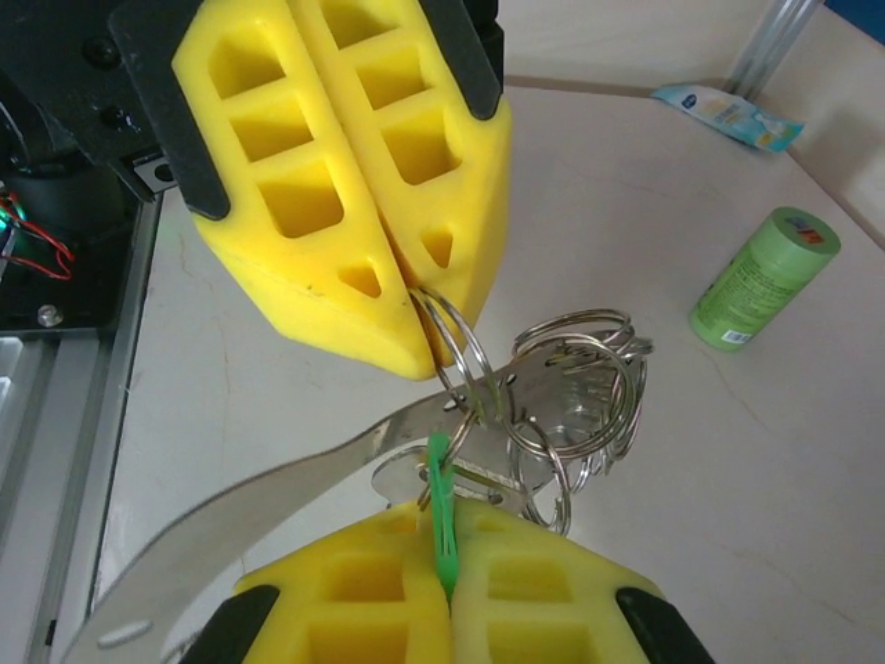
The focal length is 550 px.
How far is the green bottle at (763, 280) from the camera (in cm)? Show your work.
Real span ≈ 4.7 cm
Opposite edges: (737, 254), (786, 303)
Apparent span = √((786 − 737)² + (303 − 254)²) = 69 px
Depth = focal length × real span ÷ apparent span = 550 × 4.7 ÷ 69 = 37.5 cm
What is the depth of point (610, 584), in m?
0.064
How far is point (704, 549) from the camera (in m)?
0.320
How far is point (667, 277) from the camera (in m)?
0.474
